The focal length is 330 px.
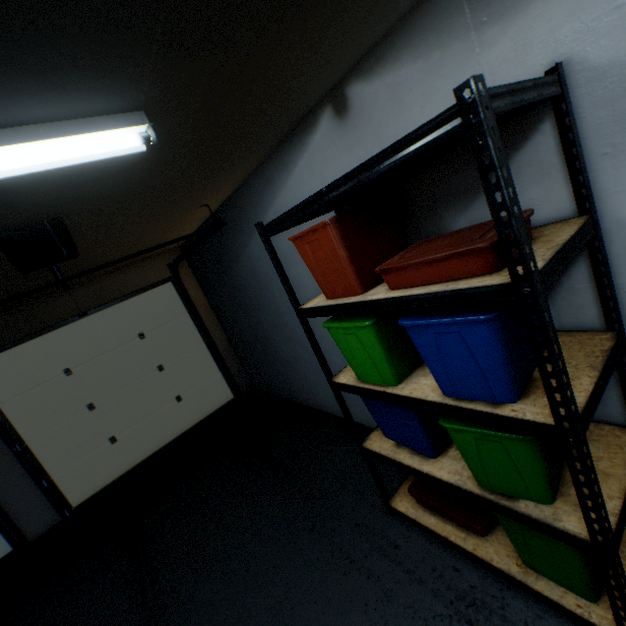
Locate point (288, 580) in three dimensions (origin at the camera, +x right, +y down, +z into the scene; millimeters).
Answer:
(-151, 1644, 2017)

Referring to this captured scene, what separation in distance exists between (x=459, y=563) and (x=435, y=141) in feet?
6.55

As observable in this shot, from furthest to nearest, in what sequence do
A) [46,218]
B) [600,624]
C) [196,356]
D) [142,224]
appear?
[196,356]
[142,224]
[46,218]
[600,624]

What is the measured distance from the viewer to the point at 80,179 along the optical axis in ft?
4.80

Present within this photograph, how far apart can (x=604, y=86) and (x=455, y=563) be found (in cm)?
214

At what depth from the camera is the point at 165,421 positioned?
461 cm

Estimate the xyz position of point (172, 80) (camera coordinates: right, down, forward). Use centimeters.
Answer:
(-46, -76, 107)

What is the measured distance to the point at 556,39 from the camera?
39.9 inches

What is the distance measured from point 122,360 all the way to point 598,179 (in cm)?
492

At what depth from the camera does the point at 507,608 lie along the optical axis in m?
1.45

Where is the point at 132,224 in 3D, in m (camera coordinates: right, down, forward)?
(-1.39, -0.69, 2.54)

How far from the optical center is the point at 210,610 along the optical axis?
6.75ft

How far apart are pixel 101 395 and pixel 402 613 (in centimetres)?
412

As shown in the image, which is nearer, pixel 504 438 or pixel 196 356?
pixel 504 438

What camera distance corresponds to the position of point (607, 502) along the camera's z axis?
1.14 metres

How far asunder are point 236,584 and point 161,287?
12.2 ft

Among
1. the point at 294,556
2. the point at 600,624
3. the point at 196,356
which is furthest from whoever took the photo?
the point at 196,356

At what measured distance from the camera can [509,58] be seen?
1118mm

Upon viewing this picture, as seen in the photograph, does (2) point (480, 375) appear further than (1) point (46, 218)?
No

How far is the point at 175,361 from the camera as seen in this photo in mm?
4724

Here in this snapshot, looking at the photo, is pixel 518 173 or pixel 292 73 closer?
pixel 518 173

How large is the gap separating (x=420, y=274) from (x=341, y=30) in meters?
0.96

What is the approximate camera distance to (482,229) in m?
1.15
